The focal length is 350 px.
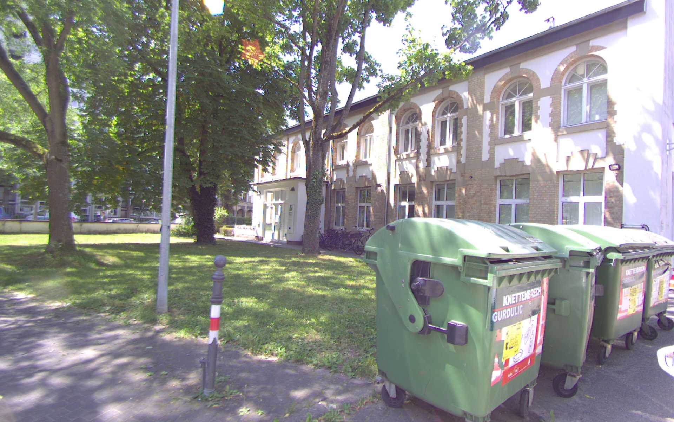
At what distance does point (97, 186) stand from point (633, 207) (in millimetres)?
17637

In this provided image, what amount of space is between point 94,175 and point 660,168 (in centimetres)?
1859

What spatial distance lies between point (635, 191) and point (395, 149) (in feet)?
31.2

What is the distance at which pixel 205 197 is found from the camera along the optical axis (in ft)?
53.9

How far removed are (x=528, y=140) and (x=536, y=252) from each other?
36.1 feet

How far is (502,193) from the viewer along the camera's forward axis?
43.9ft

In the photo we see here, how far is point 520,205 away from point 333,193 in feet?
35.3

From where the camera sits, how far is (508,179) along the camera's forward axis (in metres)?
13.2

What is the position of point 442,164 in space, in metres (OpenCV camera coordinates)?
(4.36, -1.98, 14.57)

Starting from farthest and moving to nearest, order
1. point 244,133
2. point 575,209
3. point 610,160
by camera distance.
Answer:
point 244,133
point 575,209
point 610,160

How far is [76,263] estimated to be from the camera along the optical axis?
322 inches

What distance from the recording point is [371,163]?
59.4 ft

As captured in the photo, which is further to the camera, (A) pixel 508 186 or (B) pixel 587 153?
(A) pixel 508 186

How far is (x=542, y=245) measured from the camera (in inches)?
111

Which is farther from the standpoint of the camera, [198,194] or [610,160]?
[198,194]

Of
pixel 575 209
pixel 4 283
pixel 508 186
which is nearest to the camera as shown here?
pixel 4 283

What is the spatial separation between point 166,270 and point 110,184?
8.17m

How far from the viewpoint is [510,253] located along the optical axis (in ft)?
7.42

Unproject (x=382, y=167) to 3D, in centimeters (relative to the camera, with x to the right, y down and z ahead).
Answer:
(213, -220, 1737)

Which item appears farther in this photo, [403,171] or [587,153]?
[403,171]

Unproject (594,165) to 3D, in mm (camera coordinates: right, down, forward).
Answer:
(7724, -1407, 10488)

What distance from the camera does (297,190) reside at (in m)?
19.9

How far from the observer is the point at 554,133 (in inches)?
449
